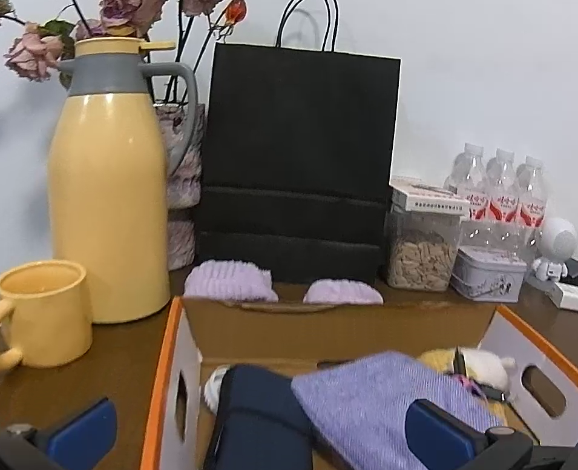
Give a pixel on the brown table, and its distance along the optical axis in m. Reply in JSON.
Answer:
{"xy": [31, 392], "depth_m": 0.331}

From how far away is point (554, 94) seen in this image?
2.266 ft

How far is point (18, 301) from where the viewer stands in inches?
13.58

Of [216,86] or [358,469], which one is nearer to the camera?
[358,469]

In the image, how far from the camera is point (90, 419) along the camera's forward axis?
0.116 meters

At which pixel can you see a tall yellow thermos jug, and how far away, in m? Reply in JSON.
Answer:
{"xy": [106, 205], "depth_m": 0.437}

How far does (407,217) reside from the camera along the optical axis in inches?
24.22

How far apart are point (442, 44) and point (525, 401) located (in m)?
0.562

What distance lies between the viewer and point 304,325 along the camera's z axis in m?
0.410

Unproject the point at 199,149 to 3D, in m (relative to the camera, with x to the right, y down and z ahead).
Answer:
(-0.124, -0.121, 0.617)

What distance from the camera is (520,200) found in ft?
2.291

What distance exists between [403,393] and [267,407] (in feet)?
0.313

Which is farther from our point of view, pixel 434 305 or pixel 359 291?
pixel 359 291

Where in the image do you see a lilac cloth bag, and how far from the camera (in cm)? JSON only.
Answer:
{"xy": [374, 416], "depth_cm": 28.4}

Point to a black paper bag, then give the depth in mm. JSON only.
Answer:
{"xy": [298, 161], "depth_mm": 605}

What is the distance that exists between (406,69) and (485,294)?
0.372 meters

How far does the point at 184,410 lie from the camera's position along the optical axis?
290mm

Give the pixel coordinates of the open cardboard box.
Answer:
[173, 373]

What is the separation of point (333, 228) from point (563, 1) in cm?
62.9

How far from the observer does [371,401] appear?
0.297 m

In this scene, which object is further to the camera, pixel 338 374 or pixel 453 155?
pixel 453 155

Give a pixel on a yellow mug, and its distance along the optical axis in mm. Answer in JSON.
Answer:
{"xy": [43, 312], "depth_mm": 358}

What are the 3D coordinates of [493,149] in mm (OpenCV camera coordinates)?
(353, -157, 716)
